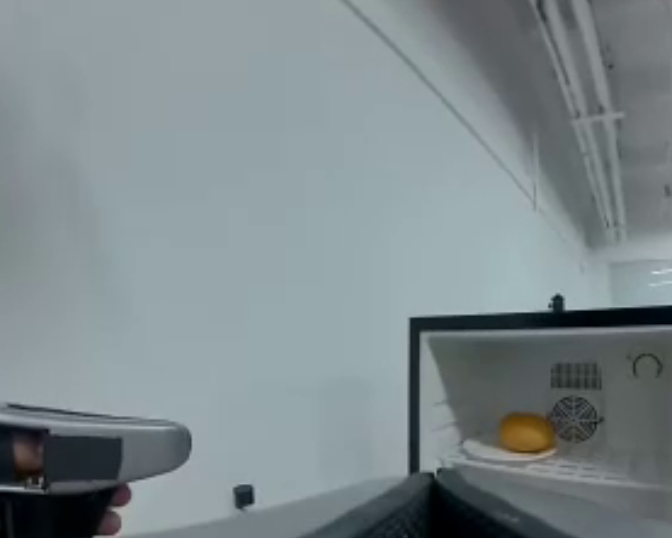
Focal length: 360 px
Input: Which is at less depth: the point at (x=527, y=23) or the food located at (x=527, y=432)?
Output: food located at (x=527, y=432)
Input: Calculate the distance from the point at (x=527, y=23) to the food located at (x=527, y=432). [meters] No need to be exact. Digits only.
Output: 2.6
Input: Tell which is farther away: the point at (x=263, y=384) or the point at (x=530, y=272).
Output: point at (x=530, y=272)
Input: Which one is closer up, the point at (x=156, y=466) or the point at (x=214, y=8)?
Output: point at (x=156, y=466)
Input: Would you say the point at (x=515, y=71) lies more than 0.9 m from where the camera is?
Output: yes
